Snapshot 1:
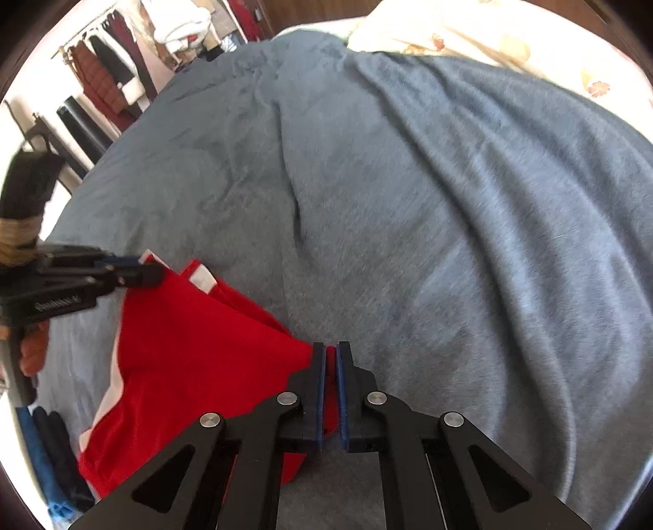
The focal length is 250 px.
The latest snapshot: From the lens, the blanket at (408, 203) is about 17cm away.
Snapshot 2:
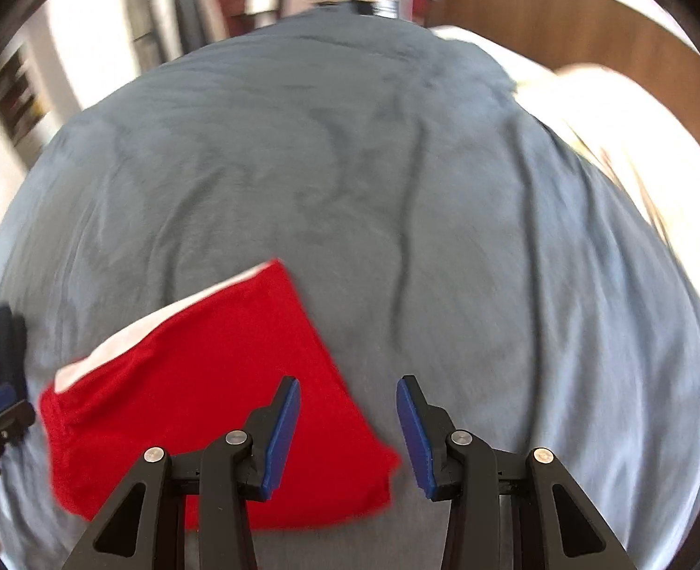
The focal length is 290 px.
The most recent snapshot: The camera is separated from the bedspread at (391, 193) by 28cm.
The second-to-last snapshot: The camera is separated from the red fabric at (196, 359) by 15cm.
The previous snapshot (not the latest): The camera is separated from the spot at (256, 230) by 21cm.
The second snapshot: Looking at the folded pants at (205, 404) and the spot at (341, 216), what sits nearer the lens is the folded pants at (205, 404).
